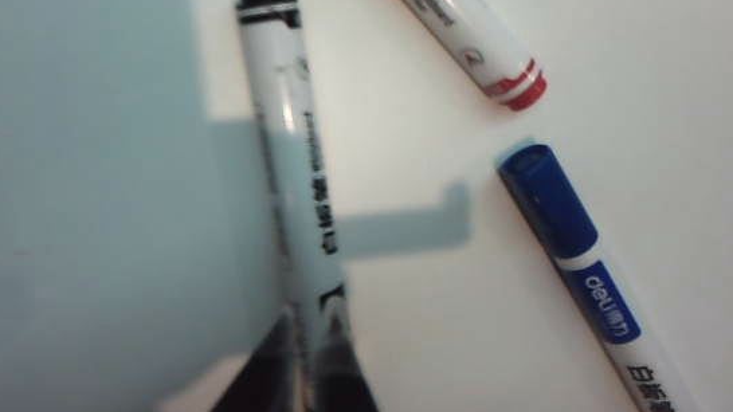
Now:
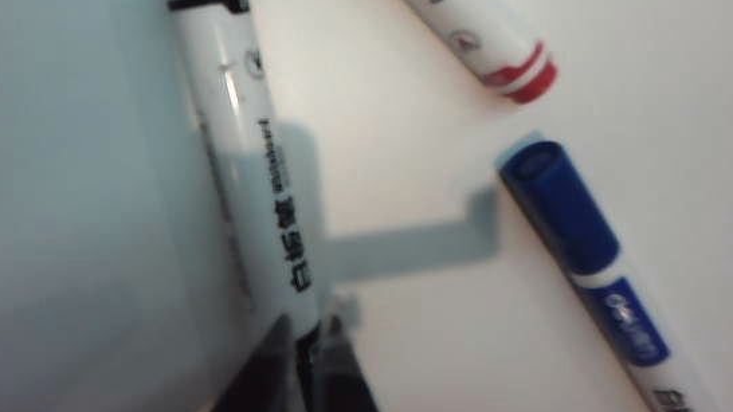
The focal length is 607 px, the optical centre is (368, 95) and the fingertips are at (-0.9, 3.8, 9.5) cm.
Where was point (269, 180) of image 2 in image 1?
[309, 162]
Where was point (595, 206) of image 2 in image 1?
[576, 198]
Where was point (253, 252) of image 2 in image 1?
[294, 219]
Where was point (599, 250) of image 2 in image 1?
[579, 237]
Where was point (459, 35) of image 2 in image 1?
[466, 52]
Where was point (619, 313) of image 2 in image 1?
[597, 293]
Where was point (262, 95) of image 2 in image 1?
[307, 93]
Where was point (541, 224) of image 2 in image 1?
[531, 213]
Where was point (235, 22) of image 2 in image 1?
[290, 34]
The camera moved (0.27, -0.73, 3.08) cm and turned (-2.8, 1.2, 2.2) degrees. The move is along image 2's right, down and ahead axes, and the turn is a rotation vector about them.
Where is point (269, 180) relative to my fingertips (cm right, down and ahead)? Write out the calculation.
Same point in image 1: (309, 162)
Lens distortion: small
With the camera's turn undone = (309, 162) rotated by (2.8, -1.2, -2.2) degrees = (298, 135)
Shift in y = 135 - 180 = -45 px
Pixels from centre = 135 - 95 = 40 px
Depth = (focal length × move down - pixels from centre × move ahead) / shift = (607 × (-0.73) - 40 × 3.08) / (-45) = (-443.11 - 123.2) / (-45) = -566.31 / (-45) = 12.6 cm
Right of the camera = (x - centre x) × depth / focal length = (269 - 368) × 12.6 / 607 = -2.1 cm
Down from the camera = (y - centre y) × depth / focal length = (180 - 95) × 12.6 / 607 = 1.8 cm
Offset = (right, down, depth) - fingertips = (-2.1, 1.8, 12.6) - (-0.9, 3.8, 9.5) = (-1.2, -2.0, 3.1) cm
If I closed now, would that point be between the fingertips? no
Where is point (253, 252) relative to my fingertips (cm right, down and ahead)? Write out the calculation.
Same point in image 1: (294, 219)
Lens distortion: small
With the camera's turn undone = (294, 219) rotated by (2.8, -1.2, -2.2) degrees = (286, 192)
Shift in y = 192 - 252 = -60 px
Pixels from centre = 192 - 95 = 97 px
Depth = (focal length × move down - pixels from centre × move ahead) / shift = (607 × (-0.73) - 97 × 3.08) / (-60) = (-443.11 - 298.76) / (-60) = -741.87 / (-60) = 12.4 cm
Right of the camera = (x - centre x) × depth / focal length = (253 - 368) × 12.4 / 607 = -2.3 cm
Down from the camera = (y - centre y) × depth / focal length = (252 - 95) × 12.4 / 607 = 3.2 cm
Offset = (right, down, depth) - fingertips = (-2.3, 3.2, 12.4) - (-0.9, 3.8, 9.5) = (-1.4, -0.6, 2.9) cm
If I closed now, would that point be between the fingertips? no
